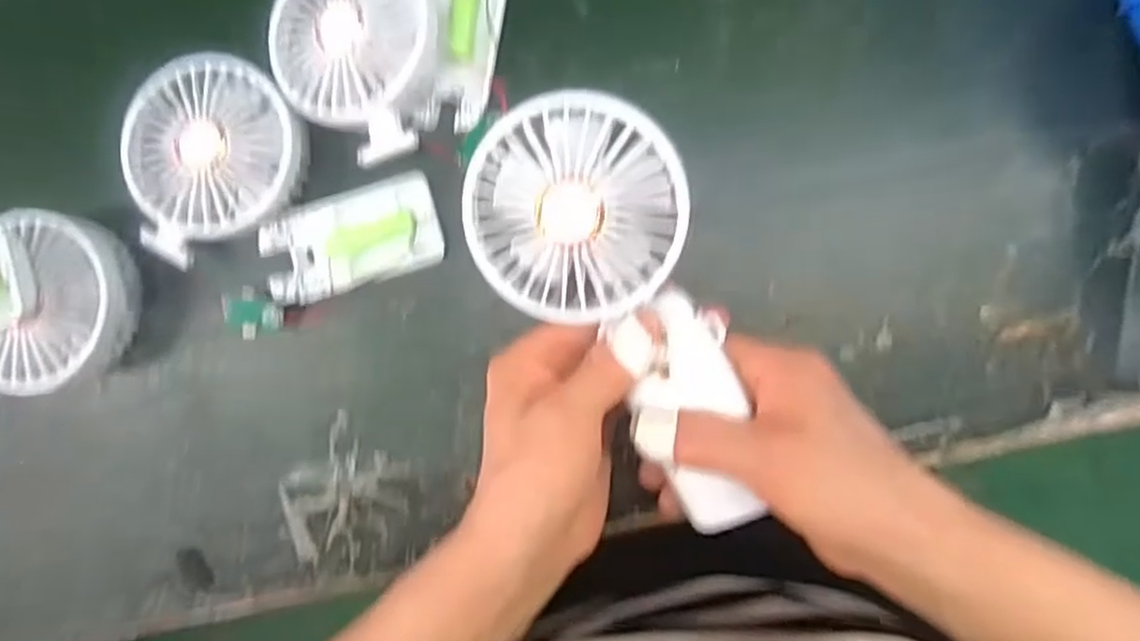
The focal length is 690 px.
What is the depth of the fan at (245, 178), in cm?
35.2
